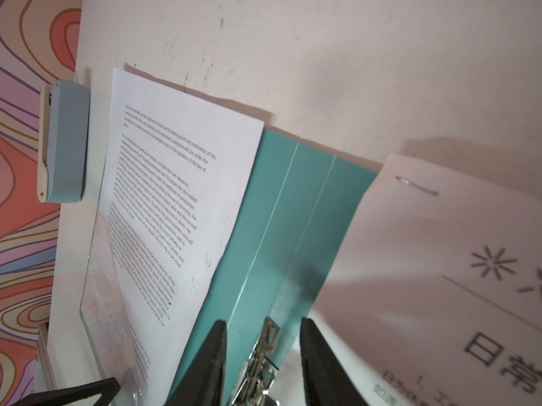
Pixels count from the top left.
In reality, the grey-blue stapler is 6.4cm wide.
From the metal clip at (269, 337) to the grey-blue stapler at (65, 140) it is 33.6cm.
The scene depth at the grey-blue stapler is 29.0cm.
